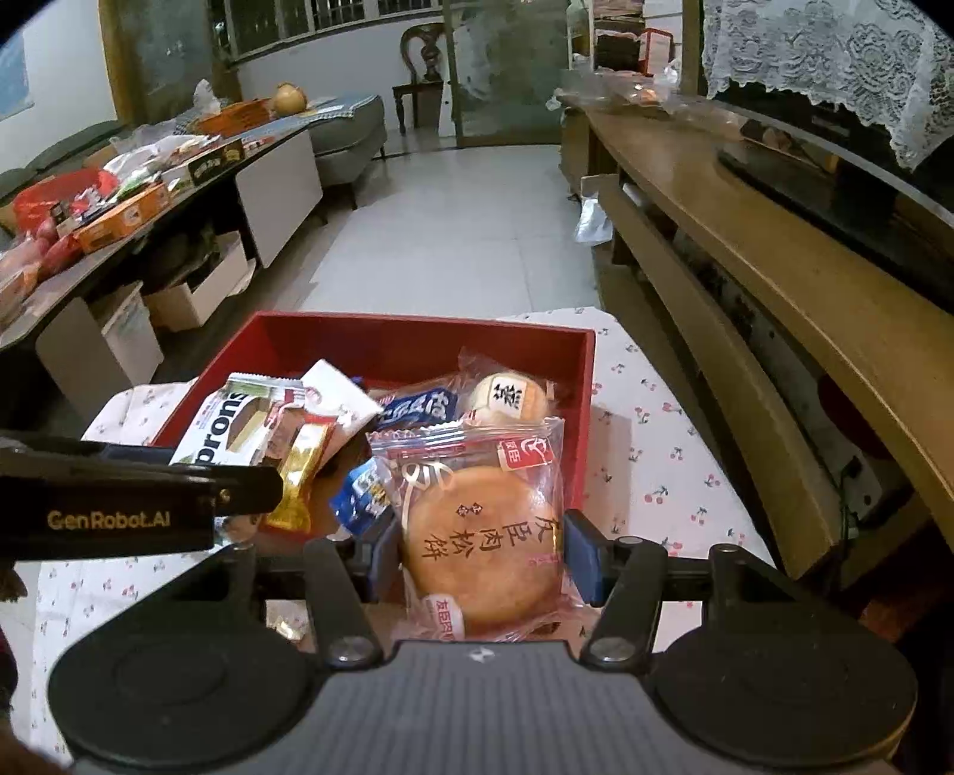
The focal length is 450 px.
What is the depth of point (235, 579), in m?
0.069
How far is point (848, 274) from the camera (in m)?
0.263
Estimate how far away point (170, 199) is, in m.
0.595
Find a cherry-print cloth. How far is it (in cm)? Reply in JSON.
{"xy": [657, 483], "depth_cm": 29.0}
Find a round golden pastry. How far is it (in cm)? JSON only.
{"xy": [482, 539], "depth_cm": 12.7}
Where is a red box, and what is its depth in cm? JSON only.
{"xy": [389, 351], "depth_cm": 34.0}
